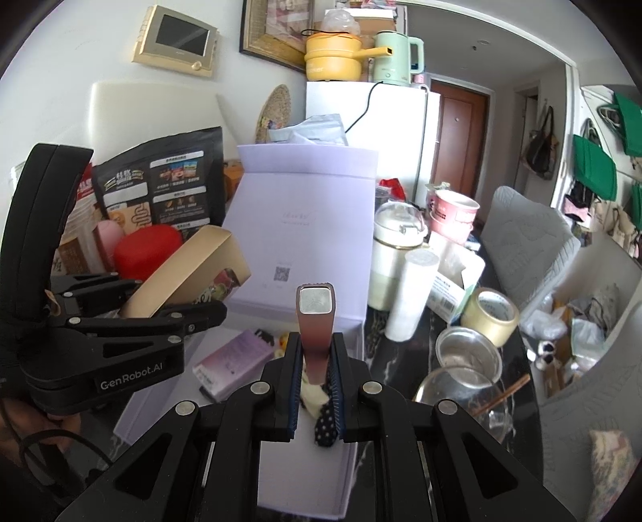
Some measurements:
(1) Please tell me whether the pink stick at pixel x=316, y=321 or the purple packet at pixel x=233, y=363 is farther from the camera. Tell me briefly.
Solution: The purple packet is deeper.
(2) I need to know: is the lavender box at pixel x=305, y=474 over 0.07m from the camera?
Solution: yes
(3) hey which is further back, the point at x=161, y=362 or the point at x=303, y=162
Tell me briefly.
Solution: That would be the point at x=303, y=162.
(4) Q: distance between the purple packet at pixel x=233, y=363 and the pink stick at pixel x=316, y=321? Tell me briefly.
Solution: They're about 0.198m apart.
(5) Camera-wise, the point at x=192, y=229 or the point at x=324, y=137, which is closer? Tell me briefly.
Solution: Pretty sure it's the point at x=192, y=229.
